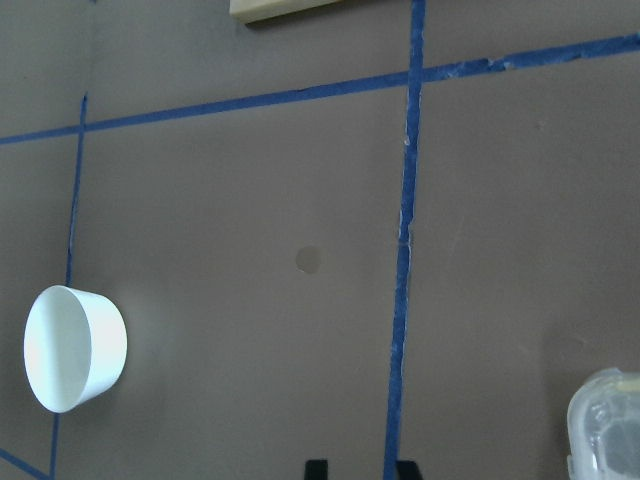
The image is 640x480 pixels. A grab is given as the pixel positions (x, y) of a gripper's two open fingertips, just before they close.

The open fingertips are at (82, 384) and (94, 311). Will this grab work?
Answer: No

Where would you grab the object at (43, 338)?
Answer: [[73, 424], [84, 352]]

